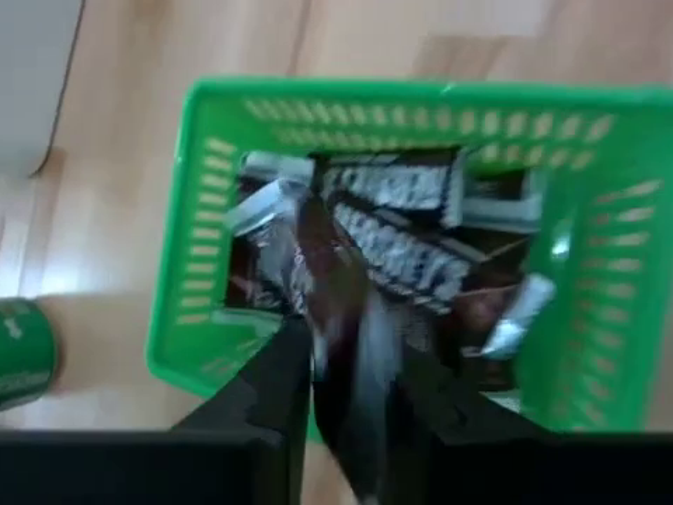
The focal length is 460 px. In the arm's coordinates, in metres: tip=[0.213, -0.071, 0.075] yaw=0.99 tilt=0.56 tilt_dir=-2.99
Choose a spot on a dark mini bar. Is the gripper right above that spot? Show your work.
Dark mini bar: at (328, 286)
Going straight down, the gripper lands at: (393, 312)
Gap right in the picture ≈ 0.005 m, ignoring height (the point only appears left of the landing spot because of the viewpoint)
Gap up in the picture ≈ 0.012 m
Picture right, in the arm's axes = (cos(yaw), sin(yaw)) = (cos(0.99), sin(0.99)) = (0.549, 0.836)
Picture up, in the arm's axes = (-sin(yaw), cos(yaw)) = (-0.836, 0.549)
Move = gap right × picture right + gap up × picture up = 0.005 × (0.549, 0.836) + 0.012 × (-0.836, 0.549) = (-0.007, 0.011) m
Goal = tip + move = (0.213, -0.071) + (-0.007, 0.011) = (0.206, -0.060) m
Length of the move = √((-0.007)² + 0.011²) = 0.013 m
Lined up (within 0.02 m)? 0.013 < 0.02, so yes
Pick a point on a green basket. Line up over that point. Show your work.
Green basket: at (213, 253)
Going straight down, the gripper lands at: (393, 312)
Gap right in the picture ≈ -0.067 m
Gap up in the picture ≈ 0.025 m
Picture right, in the arm's axes = (cos(yaw), sin(yaw)) = (cos(0.99), sin(0.99)) = (0.549, 0.836)
Picture up, in the arm's axes = (-sin(yaw), cos(yaw)) = (-0.836, 0.549)
Move = gap right × picture right + gap up × picture up = -0.067 × (0.549, 0.836) + 0.025 × (-0.836, 0.549) = (-0.058, -0.042) m
Goal = tip + move = (0.213, -0.071) + (-0.058, -0.042) = (0.155, -0.113) m
Length of the move = √((-0.058)² + (-0.042)²) = 0.072 m
Lined up before moving (within 0.02 m)? 0.072 ≥ 0.02, so no
